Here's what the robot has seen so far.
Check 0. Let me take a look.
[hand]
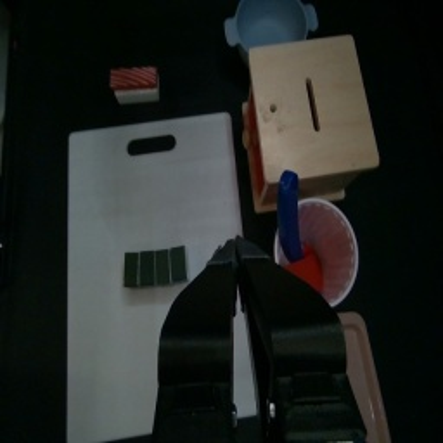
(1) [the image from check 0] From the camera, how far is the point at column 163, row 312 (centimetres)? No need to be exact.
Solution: The distance between the lens and the point at column 163, row 312 is 41cm.
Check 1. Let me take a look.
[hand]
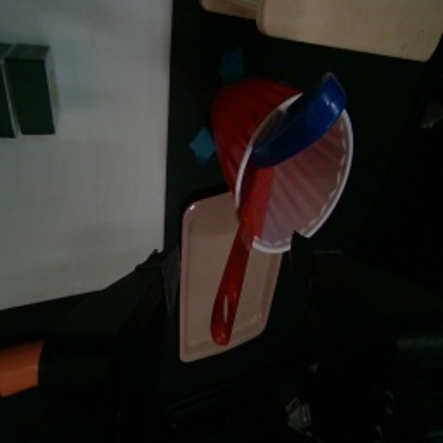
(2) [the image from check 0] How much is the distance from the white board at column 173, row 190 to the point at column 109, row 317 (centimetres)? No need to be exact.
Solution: Going straight from the white board at column 173, row 190 to the point at column 109, row 317 covers 18cm.
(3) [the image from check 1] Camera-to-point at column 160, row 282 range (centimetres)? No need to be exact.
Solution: The estimated depth of the point at column 160, row 282 from the camera is 11cm.
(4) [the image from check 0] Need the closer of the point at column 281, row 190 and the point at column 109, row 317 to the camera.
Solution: The nearer to the camera, of the point at column 281, row 190 and the point at column 109, row 317, is the point at column 281, row 190.
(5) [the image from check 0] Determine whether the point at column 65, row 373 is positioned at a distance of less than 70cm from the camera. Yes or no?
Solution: yes
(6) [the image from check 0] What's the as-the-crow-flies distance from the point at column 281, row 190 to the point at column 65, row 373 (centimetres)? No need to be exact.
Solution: distance from the point at column 281, row 190 to the point at column 65, row 373 is roughly 37cm
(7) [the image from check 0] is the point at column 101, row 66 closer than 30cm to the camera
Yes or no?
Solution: no
